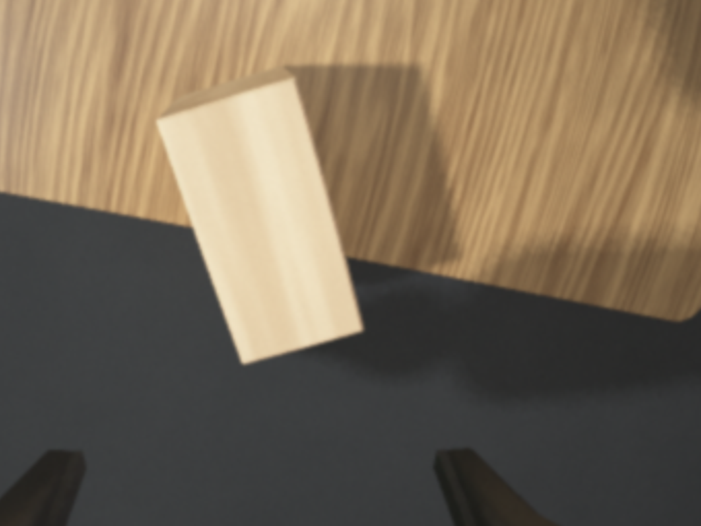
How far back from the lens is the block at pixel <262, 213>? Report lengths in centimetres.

Around 10.7 centimetres

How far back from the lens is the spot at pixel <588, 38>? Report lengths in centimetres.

Around 14.3 centimetres

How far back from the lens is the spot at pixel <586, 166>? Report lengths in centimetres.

Around 15.6 centimetres

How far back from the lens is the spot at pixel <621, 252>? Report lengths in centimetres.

Around 16.9 centimetres

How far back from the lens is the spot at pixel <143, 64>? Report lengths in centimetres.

Around 12.7 centimetres

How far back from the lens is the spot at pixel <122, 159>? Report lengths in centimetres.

Around 13.5 centimetres

